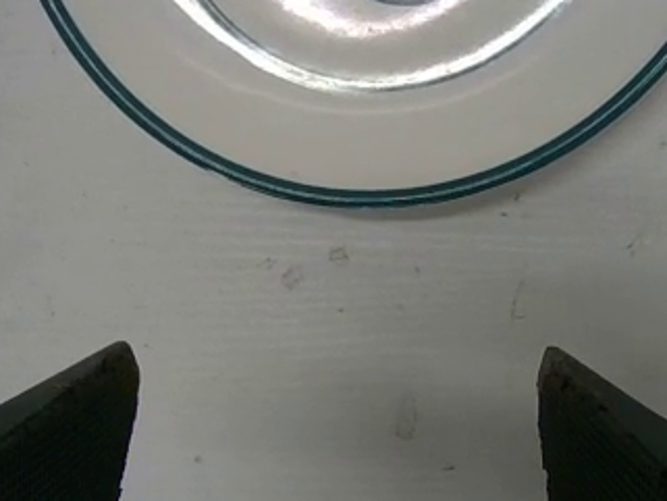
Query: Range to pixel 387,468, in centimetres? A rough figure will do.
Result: 24 cm or so.
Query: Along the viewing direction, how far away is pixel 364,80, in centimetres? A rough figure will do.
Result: Somewhere near 21 cm.
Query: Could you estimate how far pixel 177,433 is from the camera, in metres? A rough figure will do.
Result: It's 0.25 m away.
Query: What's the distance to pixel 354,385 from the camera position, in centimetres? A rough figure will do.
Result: That's 23 cm.
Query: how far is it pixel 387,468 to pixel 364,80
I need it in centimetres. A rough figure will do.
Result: Best guess: 11 cm.
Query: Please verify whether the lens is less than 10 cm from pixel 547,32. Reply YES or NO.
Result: NO
